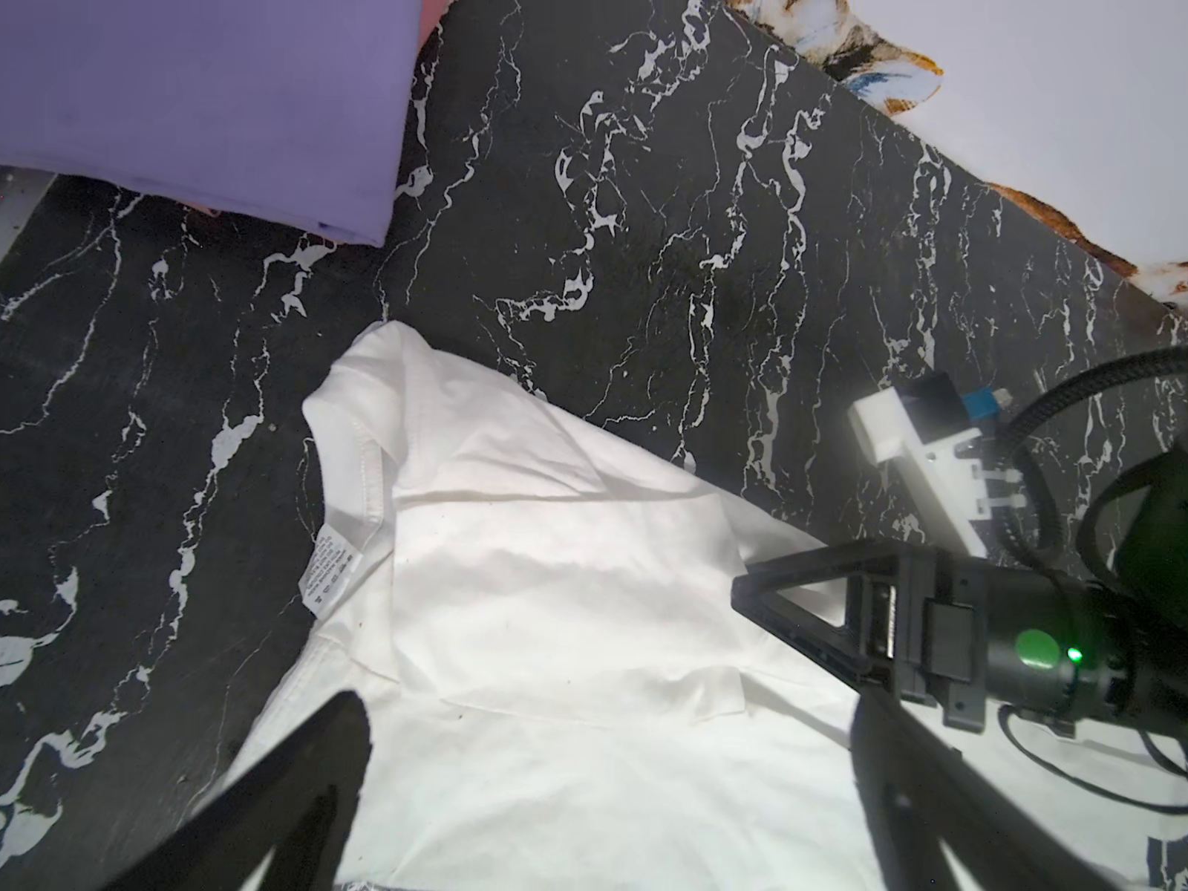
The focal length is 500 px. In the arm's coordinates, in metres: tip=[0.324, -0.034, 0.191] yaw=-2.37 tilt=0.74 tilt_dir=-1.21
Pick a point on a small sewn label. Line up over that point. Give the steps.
Small sewn label: at (333, 564)
Going straight down, the gripper lands at: (500, 611)
Gap right in the image ~ -0.075 m
Gap up in the image ~ 0.022 m
Image right, in the arm's axes = (cos(yaw), sin(yaw)) = (cos(-2.37), sin(-2.37)) = (-0.717, -0.697)
Image up, in the arm's axes = (-sin(yaw), cos(yaw)) = (0.697, -0.717)
Move = gap right * image right + gap up * image up = -0.075 * (-0.717, -0.697) + 0.022 * (0.697, -0.717) = (0.069, 0.037) m
Target = tip + move = (0.324, -0.034) + (0.069, 0.037) = (0.393, 0.003) m
Length of the move = sqrt(0.069**2 + 0.037**2) = 0.078 m
Lined up before moving (within 0.02 m)? 0.078 >= 0.02, so no
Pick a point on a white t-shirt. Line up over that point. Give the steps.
White t-shirt: at (609, 740)
Going straight down, the gripper lands at: (500, 611)
Gap right in the image ~ 0.064 m
Gap up in the image ~ -0.068 m
Image right, in the arm's axes = (cos(yaw), sin(yaw)) = (cos(-2.37), sin(-2.37)) = (-0.717, -0.697)
Image up, in the arm's axes = (-sin(yaw), cos(yaw)) = (0.697, -0.717)
Move = gap right * image right + gap up * image up = 0.064 * (-0.717, -0.697) + (-0.068) * (0.697, -0.717) = (-0.093, 0.004) m
Target = tip + move = (0.324, -0.034) + (-0.093, 0.004) = (0.231, -0.030) m
Length of the move = sqrt((-0.093)**2 + 0.004**2) = 0.093 m
Lined up before moving (within 0.02 m)? 0.093 >= 0.02, so no
